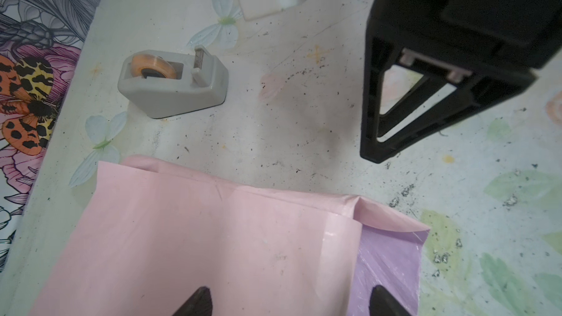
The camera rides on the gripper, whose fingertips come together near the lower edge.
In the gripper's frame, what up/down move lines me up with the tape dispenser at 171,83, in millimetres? 72 mm up
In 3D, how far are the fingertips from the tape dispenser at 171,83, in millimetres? ~254 mm
